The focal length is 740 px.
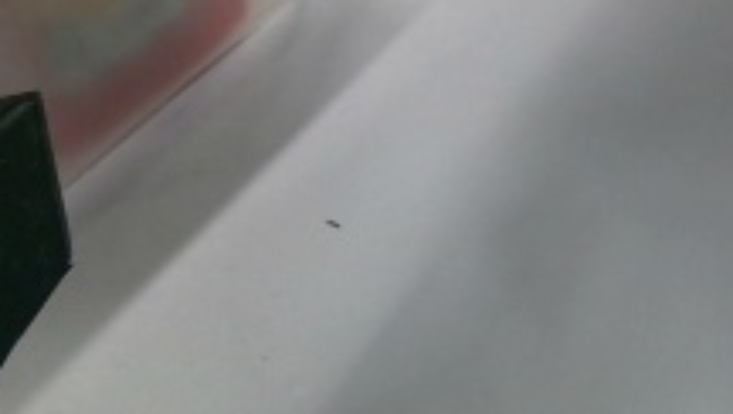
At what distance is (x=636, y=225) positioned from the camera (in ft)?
0.579

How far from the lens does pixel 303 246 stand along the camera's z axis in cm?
17.9

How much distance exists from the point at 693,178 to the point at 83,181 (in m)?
0.156

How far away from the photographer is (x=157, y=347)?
0.167 m

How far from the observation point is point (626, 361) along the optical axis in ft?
0.519

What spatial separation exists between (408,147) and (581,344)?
6.6 cm

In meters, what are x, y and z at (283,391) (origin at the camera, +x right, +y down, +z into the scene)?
(-0.017, 0.039, 0.160)

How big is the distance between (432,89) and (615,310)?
77 mm

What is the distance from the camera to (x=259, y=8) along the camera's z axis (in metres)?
0.214

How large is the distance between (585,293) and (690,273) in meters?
0.025

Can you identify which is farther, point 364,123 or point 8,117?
point 364,123

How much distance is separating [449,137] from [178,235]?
0.242ft

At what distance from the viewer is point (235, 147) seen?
197 millimetres

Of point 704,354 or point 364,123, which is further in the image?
point 364,123

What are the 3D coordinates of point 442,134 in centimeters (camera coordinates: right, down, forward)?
(2.0, -2.0, 19.5)

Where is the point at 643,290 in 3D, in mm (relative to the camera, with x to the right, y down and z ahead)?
(62, 18, 167)

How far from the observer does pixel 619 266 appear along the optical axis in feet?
0.560

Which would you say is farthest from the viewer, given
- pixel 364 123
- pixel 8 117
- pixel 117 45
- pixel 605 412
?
pixel 364 123

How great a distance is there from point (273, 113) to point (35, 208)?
12.0 centimetres

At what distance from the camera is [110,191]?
7.53 inches

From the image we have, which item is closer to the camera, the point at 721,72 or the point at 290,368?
the point at 290,368

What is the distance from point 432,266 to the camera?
17.4cm

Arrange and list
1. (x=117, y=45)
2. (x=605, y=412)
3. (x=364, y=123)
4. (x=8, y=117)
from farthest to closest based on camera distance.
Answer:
(x=364, y=123) > (x=117, y=45) > (x=605, y=412) > (x=8, y=117)
